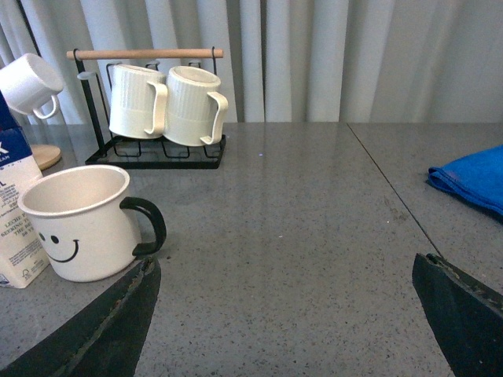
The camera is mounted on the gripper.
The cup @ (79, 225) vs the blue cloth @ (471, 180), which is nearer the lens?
That would be the cup.
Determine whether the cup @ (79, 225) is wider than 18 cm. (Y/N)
N
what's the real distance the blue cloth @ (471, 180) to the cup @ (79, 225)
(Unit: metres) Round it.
About 0.48 m.
